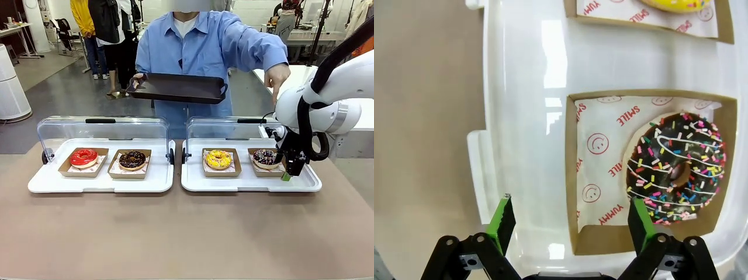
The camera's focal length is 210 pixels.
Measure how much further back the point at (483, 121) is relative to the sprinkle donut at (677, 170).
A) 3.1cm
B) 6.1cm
A) 3.1cm
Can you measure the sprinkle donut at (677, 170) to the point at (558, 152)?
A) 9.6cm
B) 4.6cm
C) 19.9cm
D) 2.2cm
A) 9.6cm
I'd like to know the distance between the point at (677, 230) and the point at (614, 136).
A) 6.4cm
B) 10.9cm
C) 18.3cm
B) 10.9cm
